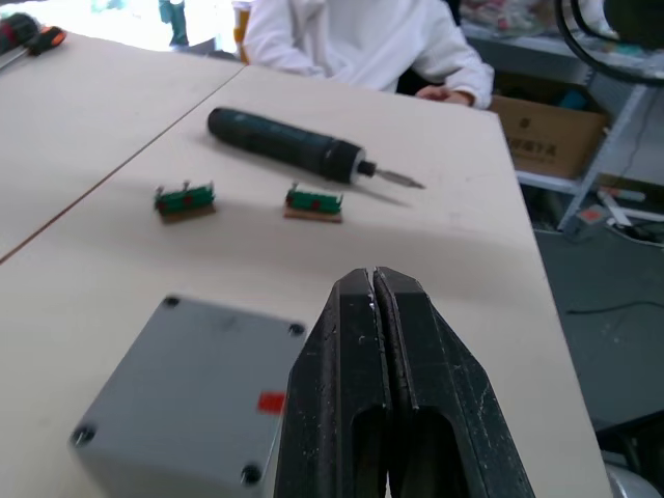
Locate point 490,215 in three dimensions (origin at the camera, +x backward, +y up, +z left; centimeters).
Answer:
(-39.6, 3.1, -15.5)

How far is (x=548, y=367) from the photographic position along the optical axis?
265 millimetres

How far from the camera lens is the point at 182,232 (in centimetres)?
31.3

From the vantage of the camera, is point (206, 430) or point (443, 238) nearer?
point (206, 430)

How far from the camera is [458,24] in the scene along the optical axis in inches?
45.72

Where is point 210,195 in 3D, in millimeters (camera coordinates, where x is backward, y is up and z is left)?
(-333, 42, 99)

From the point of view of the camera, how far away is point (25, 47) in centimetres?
52.3

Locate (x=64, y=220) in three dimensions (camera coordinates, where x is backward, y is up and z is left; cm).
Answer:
(-30.6, 2.0, 20.2)

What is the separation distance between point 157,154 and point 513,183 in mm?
378

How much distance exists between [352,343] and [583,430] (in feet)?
0.786

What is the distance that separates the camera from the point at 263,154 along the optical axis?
1.357 feet

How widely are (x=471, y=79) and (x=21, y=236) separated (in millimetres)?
920

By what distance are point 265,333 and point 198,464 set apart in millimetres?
61

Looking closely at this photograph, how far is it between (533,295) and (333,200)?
0.177 m

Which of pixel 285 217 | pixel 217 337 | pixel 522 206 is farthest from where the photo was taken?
pixel 522 206

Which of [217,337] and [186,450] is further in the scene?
[217,337]

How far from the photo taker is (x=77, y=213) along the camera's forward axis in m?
0.314

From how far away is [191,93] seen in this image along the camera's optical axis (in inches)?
20.33

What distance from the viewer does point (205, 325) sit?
0.611 ft

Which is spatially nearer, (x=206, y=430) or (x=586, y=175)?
(x=206, y=430)

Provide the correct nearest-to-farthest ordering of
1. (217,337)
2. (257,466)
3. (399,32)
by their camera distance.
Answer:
(257,466), (217,337), (399,32)

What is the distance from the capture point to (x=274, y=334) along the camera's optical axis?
18.8cm

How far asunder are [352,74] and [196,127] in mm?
576
